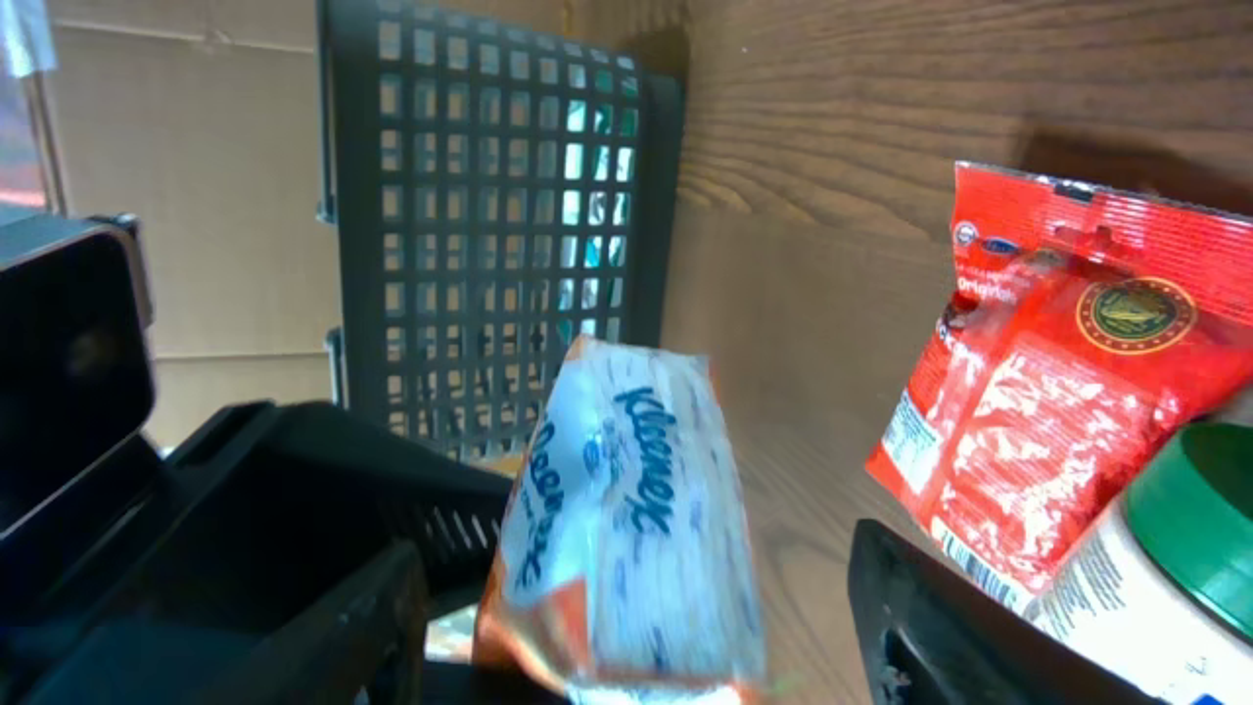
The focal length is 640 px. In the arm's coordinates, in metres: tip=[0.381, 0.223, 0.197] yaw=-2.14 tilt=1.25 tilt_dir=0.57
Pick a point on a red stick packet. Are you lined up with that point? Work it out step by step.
Red stick packet: pixel (1089, 349)
Going straight down, the gripper lands at: (1214, 503)
Offset right in the image ≈ -0.048 m
Offset up in the image ≈ 0.034 m
Image right, in the arm's axes = (cos(yaw), sin(yaw)) = (cos(-2.14), sin(-2.14)) = (-0.539, -0.842)
Image up, in the arm's axes = (-sin(yaw), cos(yaw)) = (0.842, -0.539)
Move = offset right × image right + offset up × image up = -0.048 × (-0.539, -0.842) + 0.034 × (0.842, -0.539) = (0.055, 0.022) m
Target = tip + move = (0.381, 0.223) + (0.055, 0.022) = (0.436, 0.245) m
Distance to move = √(0.055² + 0.022²) = 0.059 m
Lined up (within 0.02 m)? 0.059 ≥ 0.02, so no
